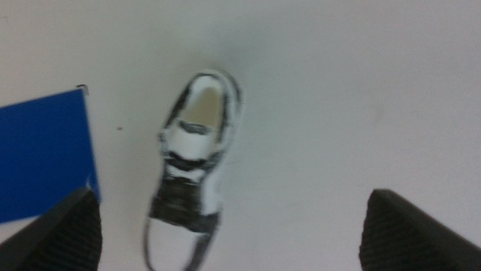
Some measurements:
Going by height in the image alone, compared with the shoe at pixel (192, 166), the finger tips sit lower.
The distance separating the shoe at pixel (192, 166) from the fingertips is 18.7 centimeters.
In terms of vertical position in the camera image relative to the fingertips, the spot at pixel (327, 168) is further up.
